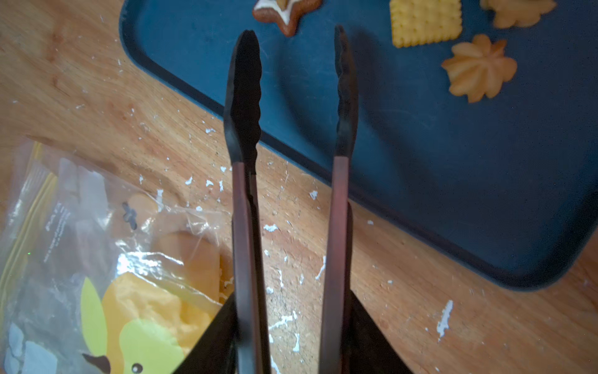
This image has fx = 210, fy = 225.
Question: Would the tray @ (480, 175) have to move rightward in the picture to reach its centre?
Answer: no

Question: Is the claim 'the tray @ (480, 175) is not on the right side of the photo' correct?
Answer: no

